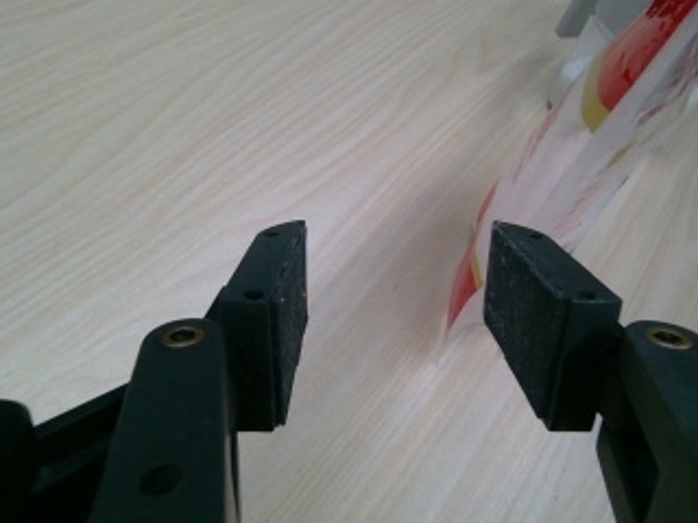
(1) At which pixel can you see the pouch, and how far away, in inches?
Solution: (x=583, y=164), 6 inches
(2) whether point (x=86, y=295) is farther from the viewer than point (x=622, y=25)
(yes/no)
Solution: no
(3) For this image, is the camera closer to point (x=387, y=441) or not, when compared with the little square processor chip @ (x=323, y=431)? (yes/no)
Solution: no little square processor chip in view
